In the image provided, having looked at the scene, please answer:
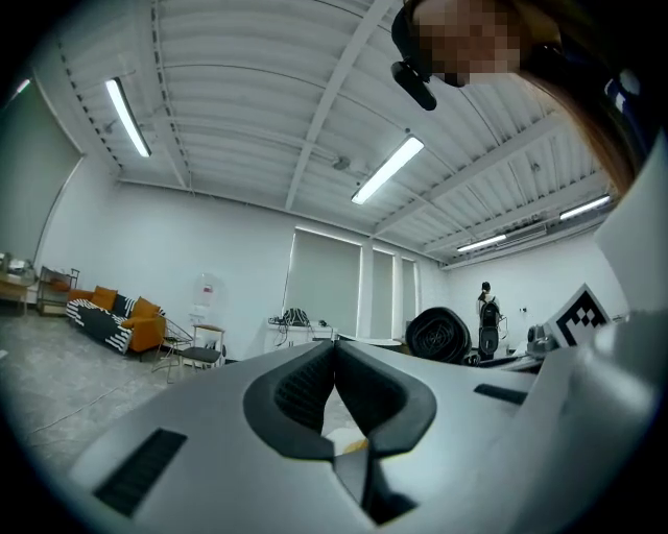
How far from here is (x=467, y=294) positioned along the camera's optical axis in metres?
4.461

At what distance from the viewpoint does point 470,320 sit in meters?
4.196

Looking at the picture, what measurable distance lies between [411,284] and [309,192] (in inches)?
150.82

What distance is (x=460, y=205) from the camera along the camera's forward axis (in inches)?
103.37

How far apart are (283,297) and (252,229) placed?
1.532 meters

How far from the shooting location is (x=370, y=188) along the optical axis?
2.111m

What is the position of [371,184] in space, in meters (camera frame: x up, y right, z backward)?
(1.132, 0.500, -2.023)

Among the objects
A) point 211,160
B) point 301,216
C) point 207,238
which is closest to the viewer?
point 211,160

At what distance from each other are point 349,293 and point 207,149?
3.956 m

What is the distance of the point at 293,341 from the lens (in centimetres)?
221.5

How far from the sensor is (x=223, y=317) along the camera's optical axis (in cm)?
242.8

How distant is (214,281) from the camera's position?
7.928 ft

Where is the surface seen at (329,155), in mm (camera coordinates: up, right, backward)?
(1590, -82, -2021)

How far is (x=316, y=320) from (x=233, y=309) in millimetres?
1666

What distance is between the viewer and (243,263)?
279.9 cm

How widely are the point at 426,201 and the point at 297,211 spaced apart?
8.162ft

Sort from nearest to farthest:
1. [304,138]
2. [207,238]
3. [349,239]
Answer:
[304,138], [207,238], [349,239]

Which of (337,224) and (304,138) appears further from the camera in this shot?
(337,224)

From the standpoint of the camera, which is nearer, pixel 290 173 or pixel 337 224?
pixel 290 173

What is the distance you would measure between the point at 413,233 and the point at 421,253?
0.966m

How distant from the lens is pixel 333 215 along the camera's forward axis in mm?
3502

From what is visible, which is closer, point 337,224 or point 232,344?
point 232,344

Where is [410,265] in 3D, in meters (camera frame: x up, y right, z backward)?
(-0.003, 2.369, -4.663)
